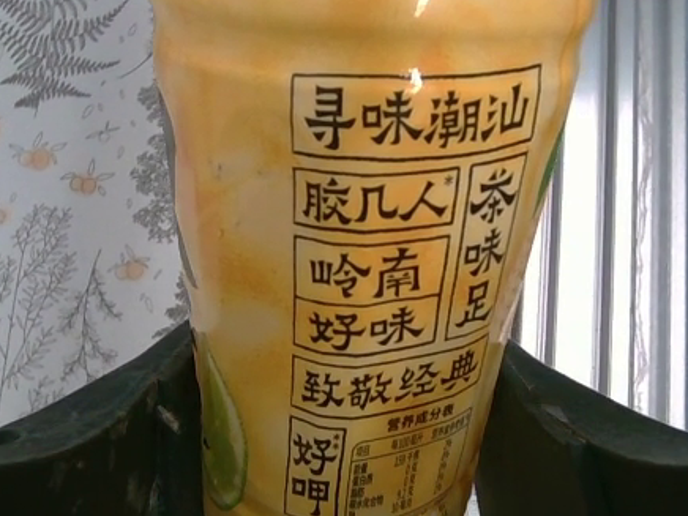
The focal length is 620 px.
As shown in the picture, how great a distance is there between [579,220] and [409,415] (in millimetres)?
294

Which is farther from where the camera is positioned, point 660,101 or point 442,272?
point 660,101

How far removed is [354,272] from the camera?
7.4 cm

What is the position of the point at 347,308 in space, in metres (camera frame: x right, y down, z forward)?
(0.000, 0.006, 0.076)

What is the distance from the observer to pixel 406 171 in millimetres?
68

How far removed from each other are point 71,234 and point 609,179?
31.6 cm

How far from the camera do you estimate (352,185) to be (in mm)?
69

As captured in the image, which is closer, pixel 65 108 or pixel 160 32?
pixel 160 32

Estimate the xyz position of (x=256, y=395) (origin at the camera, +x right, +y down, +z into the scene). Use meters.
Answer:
(-0.012, 0.019, 0.087)

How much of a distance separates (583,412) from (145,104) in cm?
34.9

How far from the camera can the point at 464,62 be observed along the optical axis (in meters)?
0.06

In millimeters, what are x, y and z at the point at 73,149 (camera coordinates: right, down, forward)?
(-166, -67, 375)

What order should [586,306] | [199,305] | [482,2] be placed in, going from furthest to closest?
[586,306] > [199,305] > [482,2]

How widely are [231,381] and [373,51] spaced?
0.169ft

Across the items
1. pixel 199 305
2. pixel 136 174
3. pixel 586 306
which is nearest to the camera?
pixel 199 305

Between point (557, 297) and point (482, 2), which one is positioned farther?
point (557, 297)

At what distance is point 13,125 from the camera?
0.38m

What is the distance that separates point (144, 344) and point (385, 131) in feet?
1.03

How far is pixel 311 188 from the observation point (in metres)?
0.07

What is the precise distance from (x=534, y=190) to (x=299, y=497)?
2.21 inches

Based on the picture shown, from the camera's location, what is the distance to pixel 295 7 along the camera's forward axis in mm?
62

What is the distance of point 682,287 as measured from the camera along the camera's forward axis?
0.34 metres

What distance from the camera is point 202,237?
0.266 ft
